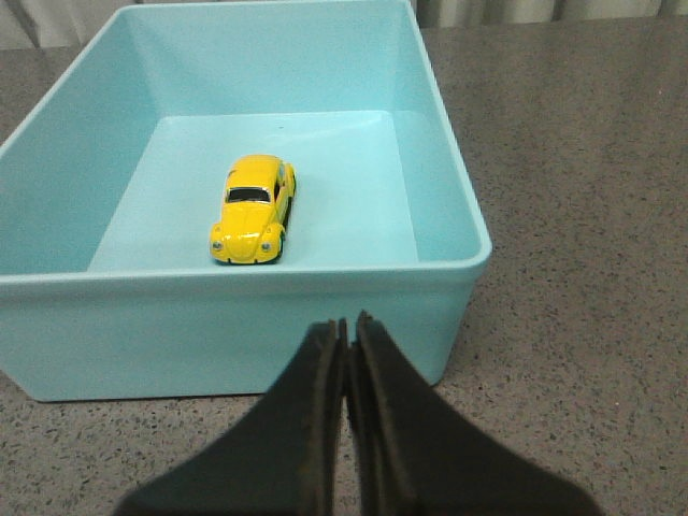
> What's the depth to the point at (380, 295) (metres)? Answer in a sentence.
The depth of the point at (380, 295) is 0.219 metres.
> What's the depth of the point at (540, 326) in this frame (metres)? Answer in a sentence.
The estimated depth of the point at (540, 326) from the camera is 0.311 metres.
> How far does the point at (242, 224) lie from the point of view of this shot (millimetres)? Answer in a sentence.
Measured from the camera, the point at (242, 224) is 340 millimetres away.
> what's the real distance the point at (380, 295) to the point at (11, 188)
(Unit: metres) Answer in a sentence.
The direct distance between the point at (380, 295) and the point at (11, 188) works out to 0.204 metres.
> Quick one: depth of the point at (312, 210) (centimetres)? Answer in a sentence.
The point at (312, 210) appears at a camera distance of 39.6 centimetres.
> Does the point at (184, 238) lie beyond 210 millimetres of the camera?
yes
